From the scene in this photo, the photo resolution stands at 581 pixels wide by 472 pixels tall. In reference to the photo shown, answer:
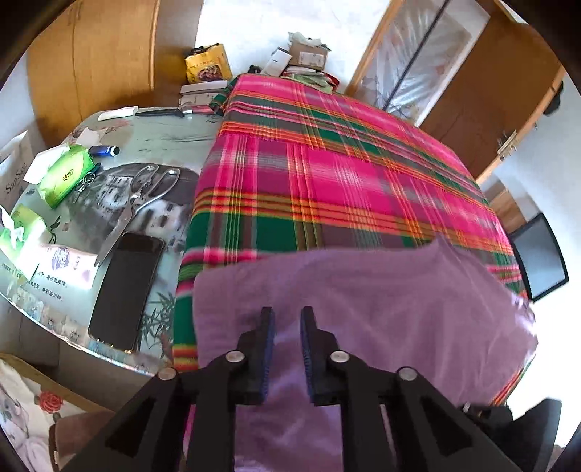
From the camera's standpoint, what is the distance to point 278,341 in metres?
0.129

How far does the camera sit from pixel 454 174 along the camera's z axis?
443 mm

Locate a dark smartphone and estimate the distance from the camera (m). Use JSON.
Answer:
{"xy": [127, 291], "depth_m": 0.236}

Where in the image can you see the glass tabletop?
(174,138)

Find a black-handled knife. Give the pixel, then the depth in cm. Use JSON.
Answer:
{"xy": [163, 113], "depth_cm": 42.5}

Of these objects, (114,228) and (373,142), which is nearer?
(114,228)

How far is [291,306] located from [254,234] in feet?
0.246

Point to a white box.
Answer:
(15, 174)

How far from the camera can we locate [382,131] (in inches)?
15.77

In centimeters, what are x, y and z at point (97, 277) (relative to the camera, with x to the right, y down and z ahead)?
(-27.0, 3.2, 22.7)

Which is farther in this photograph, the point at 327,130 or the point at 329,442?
the point at 327,130

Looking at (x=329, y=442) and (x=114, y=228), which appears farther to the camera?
(x=114, y=228)

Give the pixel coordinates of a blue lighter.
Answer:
(105, 151)

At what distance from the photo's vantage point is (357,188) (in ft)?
0.856

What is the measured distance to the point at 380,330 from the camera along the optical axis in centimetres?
15.7

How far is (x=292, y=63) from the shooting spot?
833 mm

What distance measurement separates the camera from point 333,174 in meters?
0.261

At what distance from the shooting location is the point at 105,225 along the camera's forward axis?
26.4cm

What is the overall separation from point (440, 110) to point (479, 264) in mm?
1767

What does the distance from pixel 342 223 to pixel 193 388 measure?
0.658 feet

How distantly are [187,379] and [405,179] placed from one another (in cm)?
38.0

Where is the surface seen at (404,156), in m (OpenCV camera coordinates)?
(0.229, -0.194, 0.366)
